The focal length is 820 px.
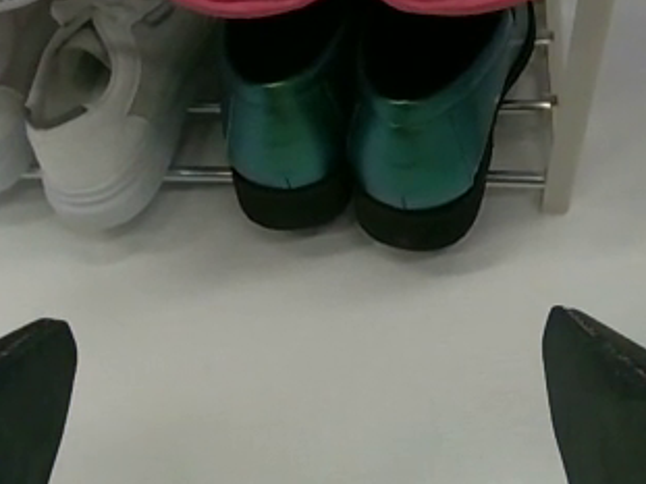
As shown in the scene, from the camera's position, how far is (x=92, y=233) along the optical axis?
543mm

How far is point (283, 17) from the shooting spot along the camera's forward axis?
17.80 inches

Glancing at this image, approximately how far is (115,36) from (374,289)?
0.217 metres

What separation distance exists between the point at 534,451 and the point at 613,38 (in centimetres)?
31.1

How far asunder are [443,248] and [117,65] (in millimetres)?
223

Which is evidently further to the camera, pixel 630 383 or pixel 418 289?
pixel 418 289

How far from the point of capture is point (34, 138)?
1.496 feet

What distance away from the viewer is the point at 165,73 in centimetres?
50.6

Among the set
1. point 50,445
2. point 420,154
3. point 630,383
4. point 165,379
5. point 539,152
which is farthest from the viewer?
point 539,152

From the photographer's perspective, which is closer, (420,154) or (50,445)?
(50,445)

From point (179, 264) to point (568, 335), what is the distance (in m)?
0.409

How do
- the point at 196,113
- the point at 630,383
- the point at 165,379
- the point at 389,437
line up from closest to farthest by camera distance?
the point at 630,383 < the point at 389,437 < the point at 165,379 < the point at 196,113

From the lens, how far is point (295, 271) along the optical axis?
0.509 m

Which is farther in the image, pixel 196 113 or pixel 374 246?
pixel 196 113

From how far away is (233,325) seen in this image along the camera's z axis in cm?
49.3

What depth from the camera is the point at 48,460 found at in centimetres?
13.8

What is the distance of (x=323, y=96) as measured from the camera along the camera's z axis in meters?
0.426

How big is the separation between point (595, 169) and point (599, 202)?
26mm

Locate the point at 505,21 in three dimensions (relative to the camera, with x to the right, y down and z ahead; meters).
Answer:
(0.102, -0.123, 0.455)

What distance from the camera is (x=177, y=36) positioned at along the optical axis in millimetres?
522

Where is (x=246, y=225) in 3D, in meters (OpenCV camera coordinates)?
(-0.049, -0.011, 0.532)

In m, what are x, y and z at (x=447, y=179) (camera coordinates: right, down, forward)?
(0.065, -0.033, 0.428)

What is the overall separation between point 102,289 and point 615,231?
1.047 feet
